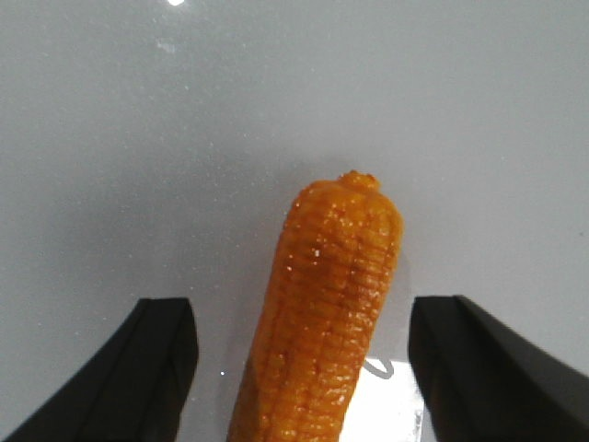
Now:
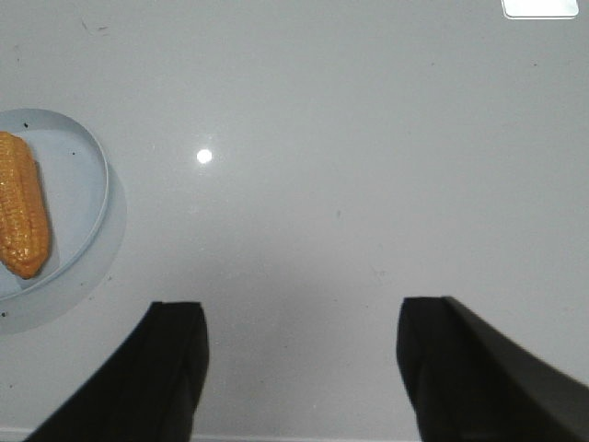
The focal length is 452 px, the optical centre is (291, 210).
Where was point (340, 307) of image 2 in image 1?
out of view
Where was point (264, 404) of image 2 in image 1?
out of view
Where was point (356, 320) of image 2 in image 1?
out of view
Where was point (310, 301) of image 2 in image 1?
out of view
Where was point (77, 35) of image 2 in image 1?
out of view
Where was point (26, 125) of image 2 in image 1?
out of view
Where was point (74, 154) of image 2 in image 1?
out of view
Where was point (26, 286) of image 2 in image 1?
out of view
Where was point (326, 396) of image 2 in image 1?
out of view
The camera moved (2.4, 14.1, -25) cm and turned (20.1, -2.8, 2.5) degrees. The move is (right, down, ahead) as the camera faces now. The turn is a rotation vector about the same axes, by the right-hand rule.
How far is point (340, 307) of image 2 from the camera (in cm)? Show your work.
Match in image 1: out of view, so can't triangulate
Estimated depth ≈ 36.3 cm
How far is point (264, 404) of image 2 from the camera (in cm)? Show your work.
Match in image 1: out of view, so can't triangulate
Estimated depth ≈ 33.8 cm
